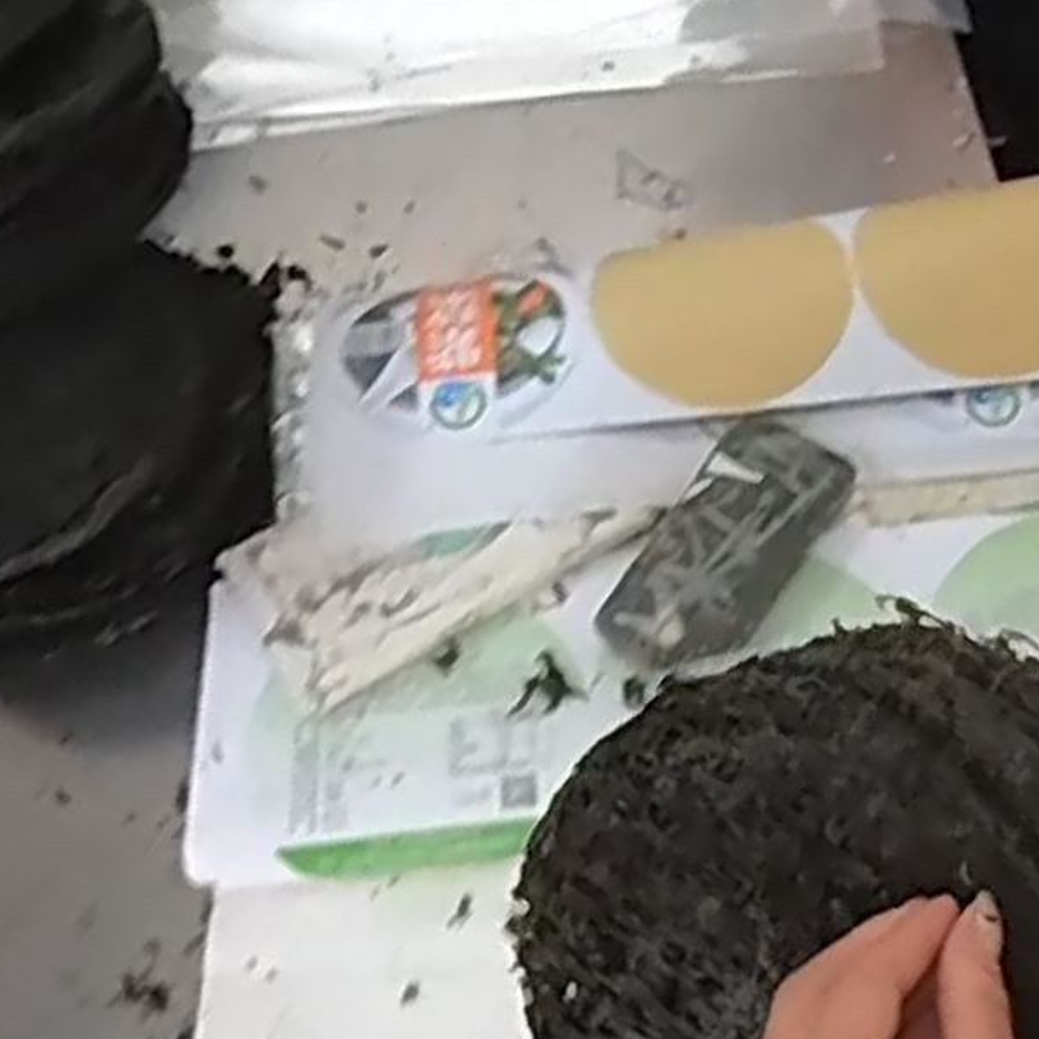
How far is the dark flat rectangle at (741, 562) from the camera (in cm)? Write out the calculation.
Opposite edges: (809, 438), (637, 672)
Real size ≈ 14.0 cm
Apparent size = √((809 - 637)² + (672 - 438)²) = 290 px
Focal length ≈ 1390 px
Distance = focal length · real size / apparent size = 1390 · 14.0 / 290 = 67.1 cm
